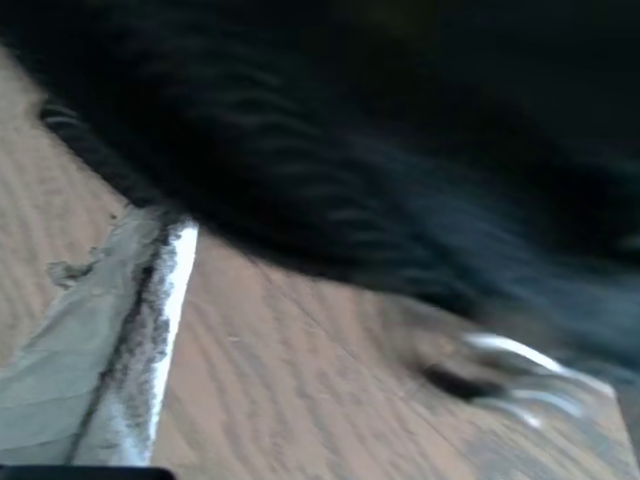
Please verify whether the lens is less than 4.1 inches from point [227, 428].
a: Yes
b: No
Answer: b
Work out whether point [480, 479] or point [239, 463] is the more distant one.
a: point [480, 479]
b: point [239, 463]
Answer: b
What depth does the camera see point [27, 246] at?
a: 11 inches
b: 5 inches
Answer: a
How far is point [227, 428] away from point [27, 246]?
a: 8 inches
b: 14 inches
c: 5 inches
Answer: c
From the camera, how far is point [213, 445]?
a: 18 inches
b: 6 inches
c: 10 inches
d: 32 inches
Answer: c
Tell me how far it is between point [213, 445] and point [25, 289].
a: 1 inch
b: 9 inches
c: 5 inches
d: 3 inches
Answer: c
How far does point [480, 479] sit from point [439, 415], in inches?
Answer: 1 inch
